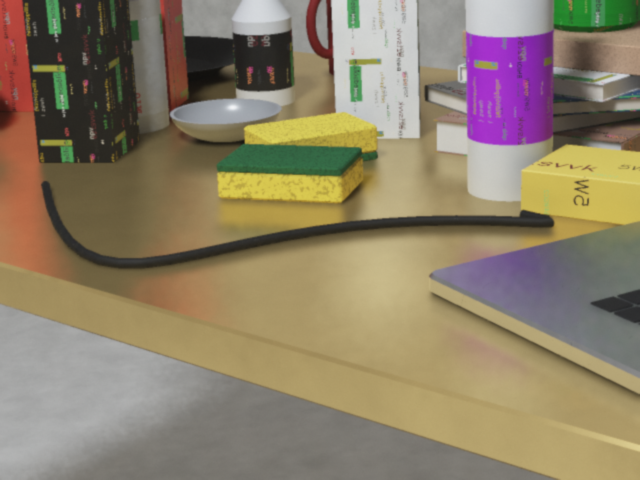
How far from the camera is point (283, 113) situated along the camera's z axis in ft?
4.268

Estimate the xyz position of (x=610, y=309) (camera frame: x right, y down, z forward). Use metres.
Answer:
(0.154, 0.037, 0.771)

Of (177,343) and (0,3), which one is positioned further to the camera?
(0,3)

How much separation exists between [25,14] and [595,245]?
1.650ft

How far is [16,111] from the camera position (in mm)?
1353

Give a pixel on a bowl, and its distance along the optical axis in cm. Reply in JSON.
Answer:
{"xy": [223, 115], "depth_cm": 125.9}

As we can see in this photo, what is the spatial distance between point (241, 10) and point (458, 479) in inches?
39.61

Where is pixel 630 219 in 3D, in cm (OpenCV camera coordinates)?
(20.2, -1.3, 94.6)

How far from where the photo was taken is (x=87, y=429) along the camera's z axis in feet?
7.621

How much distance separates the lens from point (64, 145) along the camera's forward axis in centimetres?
116.0

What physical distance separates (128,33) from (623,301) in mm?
555

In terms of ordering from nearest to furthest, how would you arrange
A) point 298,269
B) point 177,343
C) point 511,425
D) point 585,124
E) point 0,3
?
point 511,425, point 177,343, point 298,269, point 585,124, point 0,3

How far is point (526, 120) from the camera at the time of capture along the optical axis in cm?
99.6

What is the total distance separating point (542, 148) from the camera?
1.008 metres

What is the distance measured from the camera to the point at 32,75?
1.147 m

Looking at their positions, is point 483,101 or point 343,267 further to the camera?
point 483,101

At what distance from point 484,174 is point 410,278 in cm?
17.2

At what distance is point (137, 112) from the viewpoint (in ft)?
3.988
